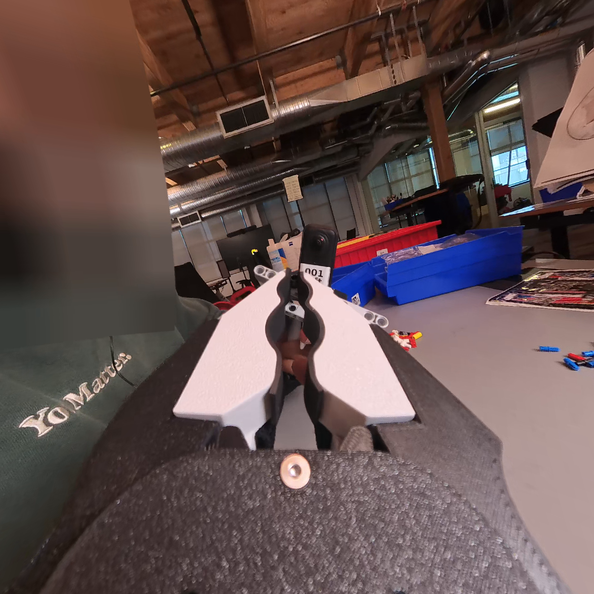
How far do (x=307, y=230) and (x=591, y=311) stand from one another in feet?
1.308

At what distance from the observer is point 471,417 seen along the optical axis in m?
0.063

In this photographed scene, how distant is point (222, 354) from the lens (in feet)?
0.265

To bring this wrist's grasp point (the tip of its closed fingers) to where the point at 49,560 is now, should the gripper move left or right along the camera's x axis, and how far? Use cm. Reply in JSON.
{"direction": "left", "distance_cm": 4.2}

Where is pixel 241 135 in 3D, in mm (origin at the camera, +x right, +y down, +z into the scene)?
(-766, -2234, 3457)

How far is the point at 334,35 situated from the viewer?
130.76 inches

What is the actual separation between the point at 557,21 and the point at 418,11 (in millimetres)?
1837

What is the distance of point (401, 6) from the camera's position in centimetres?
253.3

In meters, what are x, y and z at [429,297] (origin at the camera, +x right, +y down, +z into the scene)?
(0.307, 0.002, 0.576)

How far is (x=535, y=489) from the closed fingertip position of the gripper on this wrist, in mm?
212

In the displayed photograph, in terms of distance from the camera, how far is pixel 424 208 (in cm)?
352.5

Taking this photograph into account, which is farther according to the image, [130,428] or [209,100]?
[209,100]

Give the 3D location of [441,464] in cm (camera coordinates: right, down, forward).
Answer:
(3.2, 3.7, 5.4)

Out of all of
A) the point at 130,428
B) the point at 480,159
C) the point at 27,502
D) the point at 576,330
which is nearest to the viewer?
the point at 130,428

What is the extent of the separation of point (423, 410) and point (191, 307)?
44.0 cm

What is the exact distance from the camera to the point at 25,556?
14.0 centimetres

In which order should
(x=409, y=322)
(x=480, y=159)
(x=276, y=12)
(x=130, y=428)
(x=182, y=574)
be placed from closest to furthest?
1. (x=182, y=574)
2. (x=130, y=428)
3. (x=409, y=322)
4. (x=276, y=12)
5. (x=480, y=159)

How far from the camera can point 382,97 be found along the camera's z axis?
362.5cm

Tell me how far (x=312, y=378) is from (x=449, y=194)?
148.22 inches

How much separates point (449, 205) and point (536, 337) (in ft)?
11.783

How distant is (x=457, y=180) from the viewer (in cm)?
299.2

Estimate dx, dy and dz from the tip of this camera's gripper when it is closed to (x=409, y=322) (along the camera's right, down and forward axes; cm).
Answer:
(21.5, 6.3, 32.3)

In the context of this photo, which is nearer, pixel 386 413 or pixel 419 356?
pixel 386 413

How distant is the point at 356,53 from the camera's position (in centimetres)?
327.9

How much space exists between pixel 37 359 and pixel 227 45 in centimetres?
420.6

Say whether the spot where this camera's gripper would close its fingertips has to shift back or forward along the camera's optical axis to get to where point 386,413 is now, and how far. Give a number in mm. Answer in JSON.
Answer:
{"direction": "back", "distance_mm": 89}
